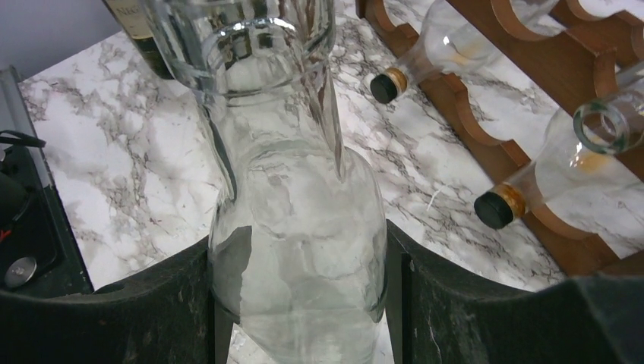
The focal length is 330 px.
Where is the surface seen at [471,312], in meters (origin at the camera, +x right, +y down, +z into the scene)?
(0.025, 0.022, 0.056)

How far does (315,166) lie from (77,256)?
1.146 ft

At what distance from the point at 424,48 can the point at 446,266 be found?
11.61 inches

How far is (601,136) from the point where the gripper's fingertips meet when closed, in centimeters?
15.3

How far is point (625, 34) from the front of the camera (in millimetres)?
344

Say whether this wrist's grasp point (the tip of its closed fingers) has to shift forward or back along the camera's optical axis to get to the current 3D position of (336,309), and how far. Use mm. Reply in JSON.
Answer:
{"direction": "back", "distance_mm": 51}

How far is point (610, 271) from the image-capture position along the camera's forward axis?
0.695 ft

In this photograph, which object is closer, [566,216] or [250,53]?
[250,53]

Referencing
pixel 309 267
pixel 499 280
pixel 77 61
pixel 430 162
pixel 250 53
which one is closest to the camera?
pixel 250 53

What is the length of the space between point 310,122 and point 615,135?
0.533 feet

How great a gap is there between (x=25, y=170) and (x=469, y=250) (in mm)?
500

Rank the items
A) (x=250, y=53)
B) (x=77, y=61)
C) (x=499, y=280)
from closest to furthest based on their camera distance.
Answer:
(x=250, y=53), (x=499, y=280), (x=77, y=61)

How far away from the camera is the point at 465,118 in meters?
0.32

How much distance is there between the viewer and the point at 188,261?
0.09m

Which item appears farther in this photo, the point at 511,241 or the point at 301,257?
the point at 511,241

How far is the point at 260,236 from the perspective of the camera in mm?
93

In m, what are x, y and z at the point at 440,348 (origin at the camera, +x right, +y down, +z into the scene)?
(0.025, 0.035, 0.070)

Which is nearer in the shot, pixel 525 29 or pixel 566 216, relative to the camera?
pixel 525 29

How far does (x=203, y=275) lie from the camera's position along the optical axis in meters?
0.10

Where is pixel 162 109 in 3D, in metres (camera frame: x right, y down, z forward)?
(-0.207, -0.096, 0.420)

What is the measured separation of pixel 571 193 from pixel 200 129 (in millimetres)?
392

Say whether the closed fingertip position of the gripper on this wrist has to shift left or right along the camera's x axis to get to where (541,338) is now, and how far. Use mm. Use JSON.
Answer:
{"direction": "right", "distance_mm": 34}

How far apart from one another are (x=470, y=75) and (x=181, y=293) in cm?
39.7

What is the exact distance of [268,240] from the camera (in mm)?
93

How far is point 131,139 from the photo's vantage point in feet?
1.31

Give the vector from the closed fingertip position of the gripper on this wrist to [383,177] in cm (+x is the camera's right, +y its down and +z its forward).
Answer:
(6.4, -2.5, 18.0)

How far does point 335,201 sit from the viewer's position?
0.315ft
